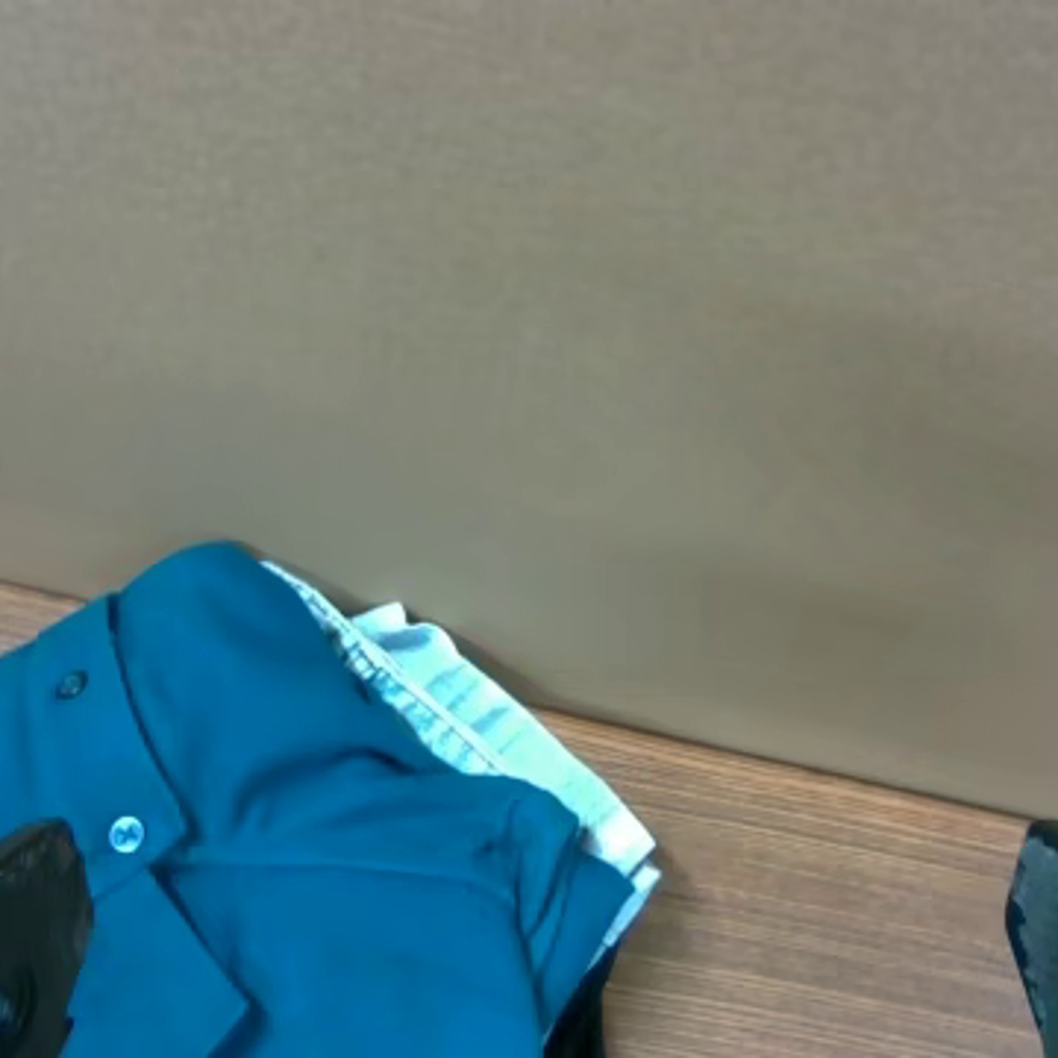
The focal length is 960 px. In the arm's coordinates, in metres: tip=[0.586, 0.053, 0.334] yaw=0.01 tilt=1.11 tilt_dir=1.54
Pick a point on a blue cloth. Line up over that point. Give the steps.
Blue cloth: at (362, 900)
Going straight down, the gripper lands: below the image
Offset right in the image ~ -0.043 m
Offset up in the image ~ 0.063 m
Image right, in the arm's axes = (cos(yaw), sin(yaw)) = (cos(0.01), sin(0.01)) = (1.000, 0.010)
Image up, in the arm's axes = (-sin(yaw), cos(yaw)) = (-0.010, 1.000)
Move = offset right * image right + offset up * image up = -0.043 * (1.000, 0.010) + 0.063 * (-0.010, 1.000) = (-0.044, 0.063) m
Target = tip + move = (0.586, 0.053) + (-0.044, 0.063) = (0.542, 0.116) m
Distance to move = sqrt((-0.044)**2 + 0.063**2) = 0.077 m
Lined up before the move (within 0.02 m)? 0.077 >= 0.02, so no
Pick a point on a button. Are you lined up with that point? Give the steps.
Button: at (127, 833)
Going straight down, the gripper lands: below the image
Offset right in the image ~ -0.122 m
Offset up in the image ~ 0.079 m
Image right, in the arm's axes = (cos(yaw), sin(yaw)) = (cos(0.01), sin(0.01)) = (1.000, 0.010)
Image up, in the arm's axes = (-sin(yaw), cos(yaw)) = (-0.010, 1.000)
Move = offset right * image right + offset up * image up = -0.122 * (1.000, 0.010) + 0.079 * (-0.010, 1.000) = (-0.123, 0.078) m
Target = tip + move = (0.586, 0.053) + (-0.123, 0.078) = (0.463, 0.131) m
Distance to move = sqrt((-0.123)**2 + 0.078**2) = 0.146 m
Lined up (within 0.02 m)? 0.146 >= 0.02, so no
